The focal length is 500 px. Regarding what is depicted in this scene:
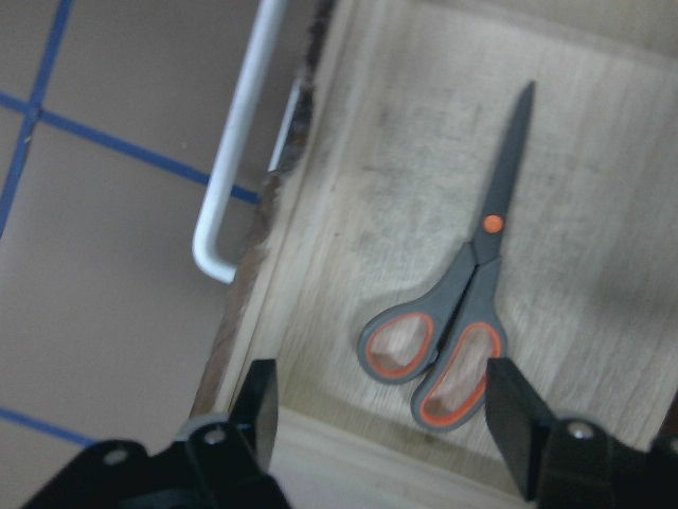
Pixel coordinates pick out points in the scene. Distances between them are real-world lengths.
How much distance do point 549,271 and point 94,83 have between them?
30.5 cm

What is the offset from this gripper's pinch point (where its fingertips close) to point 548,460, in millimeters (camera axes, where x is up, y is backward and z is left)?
(1, 70, -25)

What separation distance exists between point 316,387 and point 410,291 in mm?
72

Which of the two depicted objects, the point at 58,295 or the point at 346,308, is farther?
the point at 58,295

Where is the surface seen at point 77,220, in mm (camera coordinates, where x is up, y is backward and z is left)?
(23, -339, 185)

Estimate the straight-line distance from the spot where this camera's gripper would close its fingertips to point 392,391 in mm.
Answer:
113

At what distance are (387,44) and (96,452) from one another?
8.53 inches

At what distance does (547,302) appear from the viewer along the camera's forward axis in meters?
0.253

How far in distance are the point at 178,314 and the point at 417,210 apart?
0.195 meters

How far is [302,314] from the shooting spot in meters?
0.259

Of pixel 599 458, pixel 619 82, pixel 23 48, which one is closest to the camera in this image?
pixel 599 458

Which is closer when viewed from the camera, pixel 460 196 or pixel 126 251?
pixel 460 196

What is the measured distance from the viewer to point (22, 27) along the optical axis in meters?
0.318

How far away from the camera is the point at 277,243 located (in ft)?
0.785

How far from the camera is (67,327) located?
34.9 cm

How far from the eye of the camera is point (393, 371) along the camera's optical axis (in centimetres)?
25.9

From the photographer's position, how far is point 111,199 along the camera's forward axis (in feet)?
1.109

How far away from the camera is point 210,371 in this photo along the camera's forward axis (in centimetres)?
23.3

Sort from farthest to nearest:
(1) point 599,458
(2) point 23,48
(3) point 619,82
(2) point 23,48, (3) point 619,82, (1) point 599,458

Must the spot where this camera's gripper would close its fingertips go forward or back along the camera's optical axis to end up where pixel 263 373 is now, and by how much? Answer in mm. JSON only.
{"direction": "back", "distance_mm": 20}

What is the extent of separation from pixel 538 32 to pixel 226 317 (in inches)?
8.12

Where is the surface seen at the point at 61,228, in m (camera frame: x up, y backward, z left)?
(0.017, -0.339, 0.196)

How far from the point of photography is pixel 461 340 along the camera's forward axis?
0.827 ft

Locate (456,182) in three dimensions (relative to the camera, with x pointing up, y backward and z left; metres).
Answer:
(0.036, -0.254, -0.055)

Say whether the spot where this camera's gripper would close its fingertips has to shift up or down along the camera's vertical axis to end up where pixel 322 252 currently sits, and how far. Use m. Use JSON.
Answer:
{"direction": "up", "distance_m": 0.039}

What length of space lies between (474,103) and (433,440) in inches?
7.07
